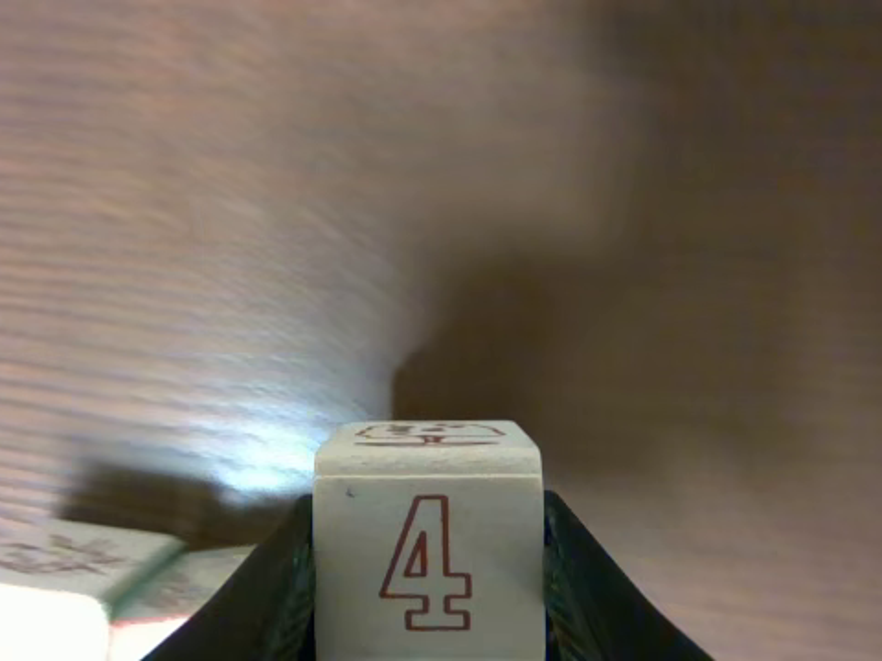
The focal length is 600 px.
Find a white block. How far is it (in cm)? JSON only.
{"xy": [17, 606], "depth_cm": 10.0}
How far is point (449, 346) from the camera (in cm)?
12.4
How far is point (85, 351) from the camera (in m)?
0.13
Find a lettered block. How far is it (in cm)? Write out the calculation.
Position in the image: (427, 485)
Edge pixels: (315, 543), (543, 540)
Size in pixels = √((543 − 315)² + (543 − 540)²) = 228 px
True size ≈ 3.1 cm
Distance from the camera = focal length × true size ÷ size in pixels = 600 × 3.1 ÷ 228 = 8.2 cm
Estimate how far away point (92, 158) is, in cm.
12.9
